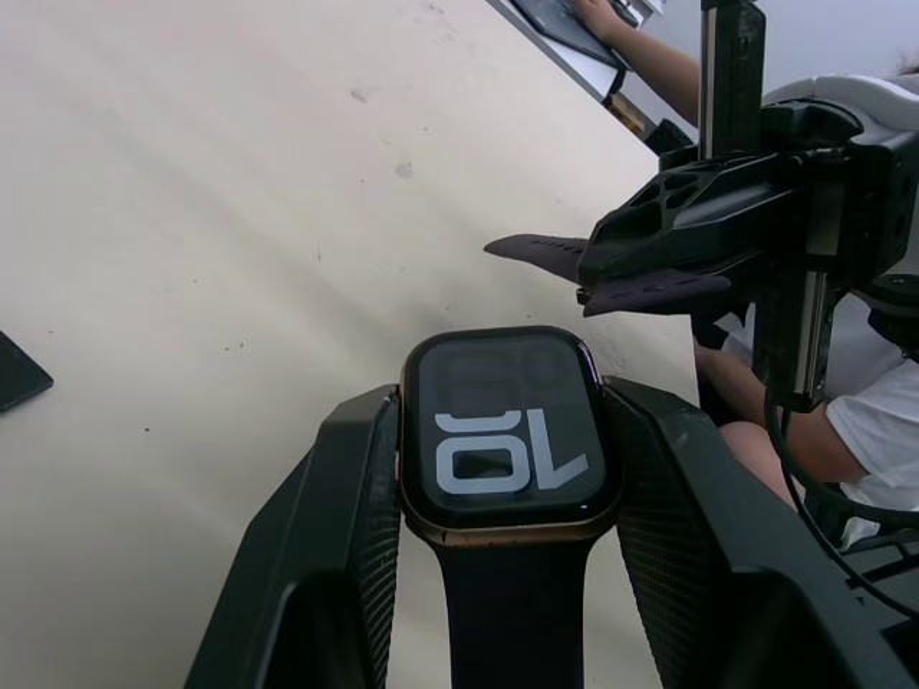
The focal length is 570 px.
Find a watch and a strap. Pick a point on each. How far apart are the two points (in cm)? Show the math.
Watch: at (509, 467), depth ≈ 8.6 cm
Strap: at (514, 599), depth ≈ 8.3 cm
Offset in the image plane ≈ 1.9 cm
Depth offset = 8.6 - 8.3 = 0.3 cm
Distance = sqrt(offset in the image plane^2 + depth offset^2) = sqrt(1.9^2 + 0.3^2) = 1.9 cm
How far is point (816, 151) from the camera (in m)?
0.14
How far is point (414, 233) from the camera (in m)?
0.27
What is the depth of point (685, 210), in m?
0.11
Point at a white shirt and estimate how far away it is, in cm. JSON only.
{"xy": [866, 419], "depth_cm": 75.6}
